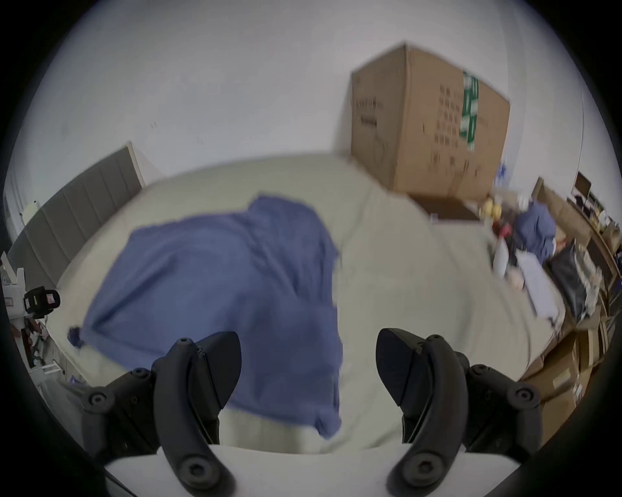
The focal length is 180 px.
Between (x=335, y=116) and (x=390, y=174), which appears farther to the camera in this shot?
(x=335, y=116)

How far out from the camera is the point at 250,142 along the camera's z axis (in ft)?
3.054

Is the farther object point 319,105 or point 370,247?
point 319,105

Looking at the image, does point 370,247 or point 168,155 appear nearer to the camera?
point 370,247

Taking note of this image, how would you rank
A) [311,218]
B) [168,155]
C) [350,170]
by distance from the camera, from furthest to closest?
[168,155] → [350,170] → [311,218]

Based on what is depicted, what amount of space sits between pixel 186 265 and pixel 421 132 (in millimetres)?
704

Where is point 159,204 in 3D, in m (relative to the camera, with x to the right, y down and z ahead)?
(-0.628, -0.183, 0.577)

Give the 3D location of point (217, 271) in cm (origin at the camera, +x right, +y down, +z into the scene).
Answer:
(-16.8, 4.1, 30.0)

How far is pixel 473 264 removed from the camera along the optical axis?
12.39 inches

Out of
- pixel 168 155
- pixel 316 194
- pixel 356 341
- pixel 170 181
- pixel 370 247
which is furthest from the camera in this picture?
pixel 168 155

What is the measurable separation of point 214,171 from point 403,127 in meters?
0.860

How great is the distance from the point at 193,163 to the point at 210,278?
1.070m

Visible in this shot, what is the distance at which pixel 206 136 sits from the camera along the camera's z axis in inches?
33.67

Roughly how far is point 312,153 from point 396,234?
2.562ft

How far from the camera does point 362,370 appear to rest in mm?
198

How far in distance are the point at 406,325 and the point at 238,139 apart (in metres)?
1.160

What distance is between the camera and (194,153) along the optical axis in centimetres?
91.2

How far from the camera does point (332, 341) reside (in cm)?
22.0

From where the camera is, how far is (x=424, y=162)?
0.481 metres

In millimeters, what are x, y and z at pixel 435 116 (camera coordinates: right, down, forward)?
(372, -398, 372)

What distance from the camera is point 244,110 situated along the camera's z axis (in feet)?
2.610

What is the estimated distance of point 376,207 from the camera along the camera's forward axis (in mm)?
480

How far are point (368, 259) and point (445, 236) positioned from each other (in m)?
0.243
